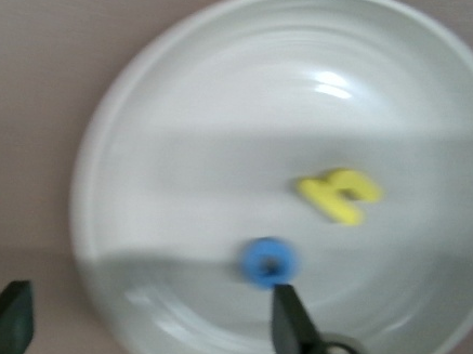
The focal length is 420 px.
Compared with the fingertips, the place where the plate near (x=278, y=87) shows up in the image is higher.
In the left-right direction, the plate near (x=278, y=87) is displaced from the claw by 5.5 centimeters to the right.
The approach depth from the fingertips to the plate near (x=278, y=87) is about 3.9 centimeters.
